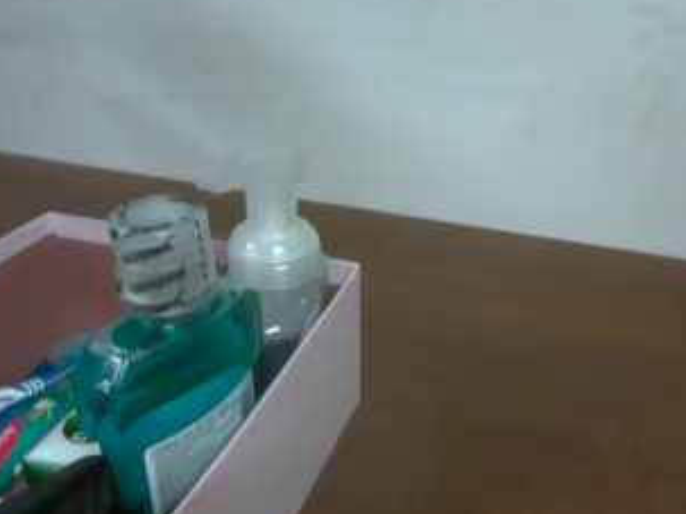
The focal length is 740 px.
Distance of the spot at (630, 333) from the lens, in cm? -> 50.1 cm.
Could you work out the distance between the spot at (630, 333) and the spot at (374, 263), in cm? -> 20.8 cm.
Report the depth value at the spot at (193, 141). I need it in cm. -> 73.5 cm.
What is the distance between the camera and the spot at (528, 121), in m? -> 0.602 m.
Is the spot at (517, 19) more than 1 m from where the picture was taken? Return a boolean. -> False
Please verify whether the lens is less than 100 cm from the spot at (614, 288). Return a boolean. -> True
